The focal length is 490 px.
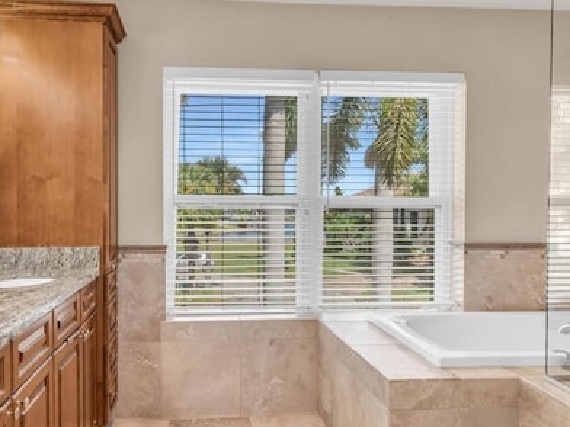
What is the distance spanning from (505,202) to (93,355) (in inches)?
106

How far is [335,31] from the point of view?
315 centimetres

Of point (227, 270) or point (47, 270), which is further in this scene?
point (227, 270)

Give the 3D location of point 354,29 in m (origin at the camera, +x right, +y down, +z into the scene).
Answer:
(0.42, -1.16, 3.17)

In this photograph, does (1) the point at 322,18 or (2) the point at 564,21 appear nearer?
(2) the point at 564,21

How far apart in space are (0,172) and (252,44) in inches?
64.8

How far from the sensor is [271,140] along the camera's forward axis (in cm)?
309

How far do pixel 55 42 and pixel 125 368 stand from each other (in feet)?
6.22

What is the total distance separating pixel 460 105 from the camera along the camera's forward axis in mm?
3318

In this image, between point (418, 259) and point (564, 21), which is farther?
point (418, 259)

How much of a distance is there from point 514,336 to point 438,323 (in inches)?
19.3

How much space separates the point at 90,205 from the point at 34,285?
624 millimetres

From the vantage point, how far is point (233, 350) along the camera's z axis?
118 inches

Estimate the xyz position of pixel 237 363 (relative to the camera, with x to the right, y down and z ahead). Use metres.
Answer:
(-0.30, 0.92, 2.99)

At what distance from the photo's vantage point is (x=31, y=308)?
1532 mm

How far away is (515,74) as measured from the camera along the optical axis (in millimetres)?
3356

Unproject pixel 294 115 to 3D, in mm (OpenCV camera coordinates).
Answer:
(48, -616, 3118)

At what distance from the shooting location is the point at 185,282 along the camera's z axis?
303cm

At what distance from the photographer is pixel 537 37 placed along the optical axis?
3.37m

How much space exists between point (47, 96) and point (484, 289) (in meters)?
2.87

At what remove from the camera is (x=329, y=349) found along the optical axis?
286cm
